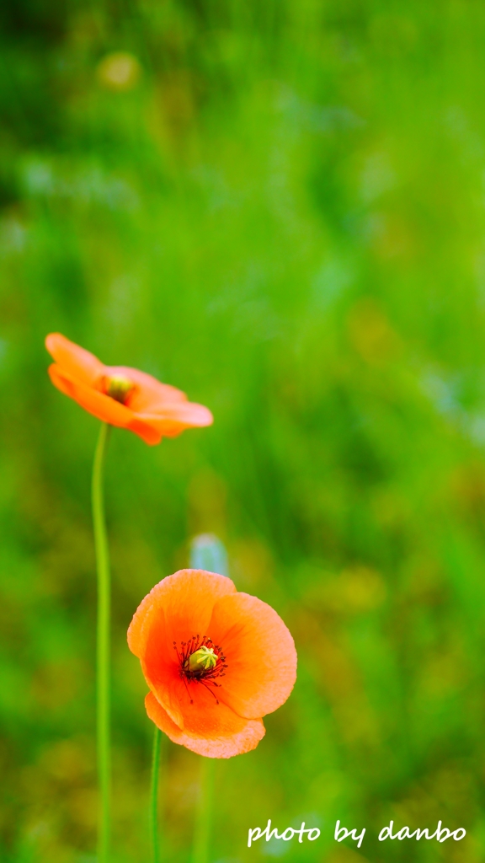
Tell me if the large orange flower @ (x=210, y=661) is wider than 2 inches.

no

Can you estimate how wide the flower center @ (x=200, y=661) actually is in inches?

0.4

Determine the length of the poppy petal @ (x=253, y=655). [inches]

1.0

I'd like the distance from the camera to the flower center @ (x=200, y=661). [inches]

9.4

